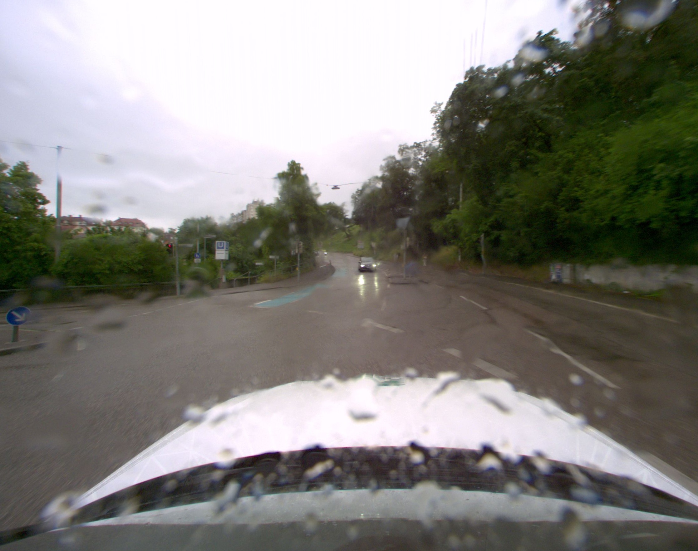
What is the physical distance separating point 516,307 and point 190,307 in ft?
41.2

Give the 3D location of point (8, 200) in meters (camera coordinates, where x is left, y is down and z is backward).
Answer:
(20.89, -4.65, -20.59)

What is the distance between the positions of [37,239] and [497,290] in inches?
1035

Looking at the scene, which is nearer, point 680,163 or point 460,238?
point 680,163

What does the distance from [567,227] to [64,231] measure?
101 ft

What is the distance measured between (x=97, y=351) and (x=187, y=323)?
2770mm

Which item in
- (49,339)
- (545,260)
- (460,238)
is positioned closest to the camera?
(49,339)

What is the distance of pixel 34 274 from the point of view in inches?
799

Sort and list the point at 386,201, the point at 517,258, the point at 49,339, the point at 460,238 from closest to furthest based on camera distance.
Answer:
the point at 49,339 < the point at 517,258 < the point at 460,238 < the point at 386,201

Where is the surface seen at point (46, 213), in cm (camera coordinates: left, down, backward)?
(1838, -380, -2024)

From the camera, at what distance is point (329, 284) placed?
19.9 m

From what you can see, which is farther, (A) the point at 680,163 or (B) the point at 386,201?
(B) the point at 386,201

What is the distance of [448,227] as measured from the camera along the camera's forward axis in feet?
101

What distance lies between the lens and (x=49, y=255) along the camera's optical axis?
20171 millimetres

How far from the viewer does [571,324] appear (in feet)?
21.8

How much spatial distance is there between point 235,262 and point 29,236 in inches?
1400

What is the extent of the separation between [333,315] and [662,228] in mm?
11097

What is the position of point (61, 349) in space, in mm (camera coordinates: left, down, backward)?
(5816, 1470, -6838)

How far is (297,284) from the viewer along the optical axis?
22006 mm

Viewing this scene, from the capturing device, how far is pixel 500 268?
23.8m

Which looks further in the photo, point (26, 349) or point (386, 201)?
point (386, 201)

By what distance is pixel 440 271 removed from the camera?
2854 centimetres

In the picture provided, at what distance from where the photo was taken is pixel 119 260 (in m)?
19.8
